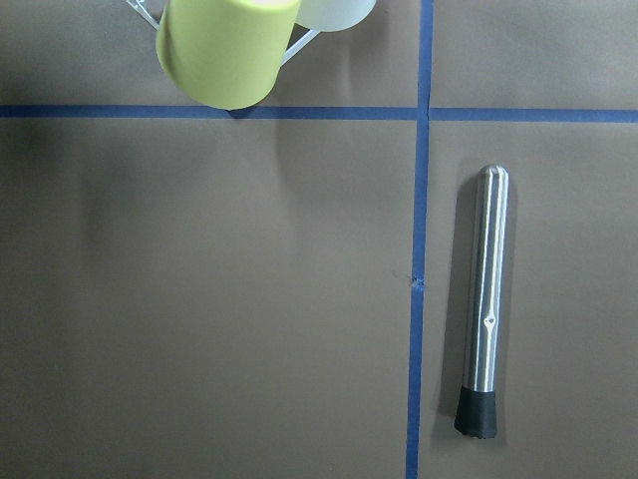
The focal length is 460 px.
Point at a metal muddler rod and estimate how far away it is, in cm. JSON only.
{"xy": [475, 419], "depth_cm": 35.5}
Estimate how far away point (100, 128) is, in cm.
37.5
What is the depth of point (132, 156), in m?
0.376
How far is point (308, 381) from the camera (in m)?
0.382
